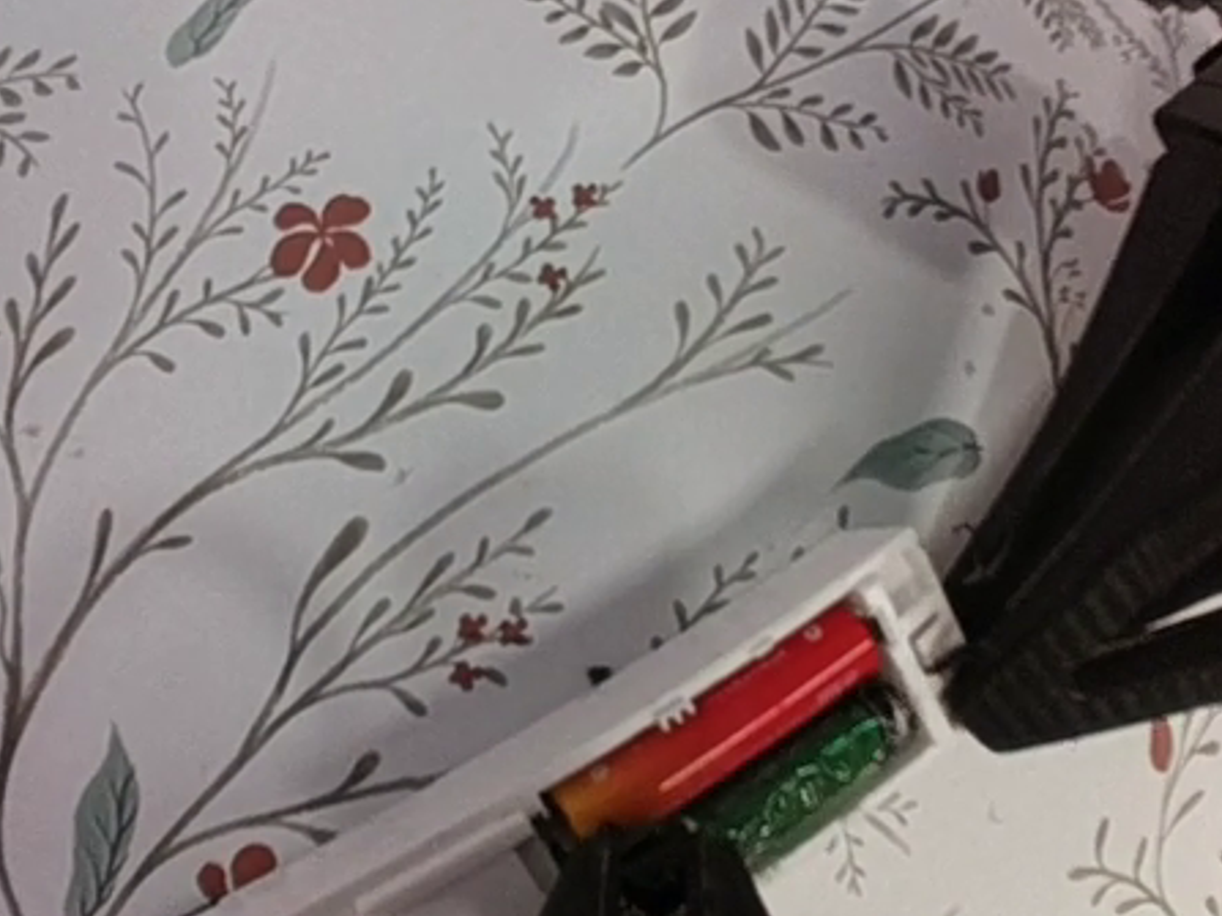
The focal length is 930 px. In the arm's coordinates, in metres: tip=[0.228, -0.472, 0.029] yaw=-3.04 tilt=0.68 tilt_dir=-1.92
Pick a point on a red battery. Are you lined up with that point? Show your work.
Red battery: pixel (772, 698)
Where the gripper would land, going straight down: (655, 871)
Offset right in the image ≈ 0.016 m
Offset up in the image ≈ 0.018 m
Image right, in the arm's axes = (cos(yaw), sin(yaw)) = (cos(-3.04), sin(-3.04)) = (-0.995, -0.101)
Image up, in the arm's axes = (-sin(yaw), cos(yaw)) = (0.101, -0.995)
Move = offset right × image right + offset up × image up = 0.016 × (-0.995, -0.101) + 0.018 × (0.101, -0.995) = (-0.014, -0.020) m
New position = tip + move = (0.228, -0.472) + (-0.014, -0.020) = (0.214, -0.492) m
Length of the move = √((-0.014)² + (-0.020)²) = 0.024 m
Lined up (within 0.02 m)? 0.024 ≥ 0.02, so no
